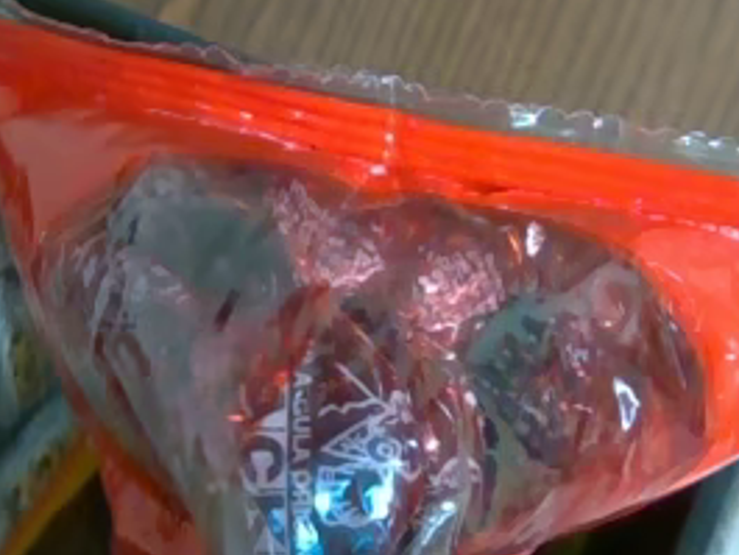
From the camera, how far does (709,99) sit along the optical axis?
7.89 inches

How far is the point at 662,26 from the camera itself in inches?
8.00

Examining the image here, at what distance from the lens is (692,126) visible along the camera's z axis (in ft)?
0.653

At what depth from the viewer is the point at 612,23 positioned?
0.667 ft

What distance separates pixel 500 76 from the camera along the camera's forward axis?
201mm

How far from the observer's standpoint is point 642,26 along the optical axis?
203 millimetres

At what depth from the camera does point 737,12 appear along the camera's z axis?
20.4 centimetres

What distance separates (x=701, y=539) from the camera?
0.184 meters
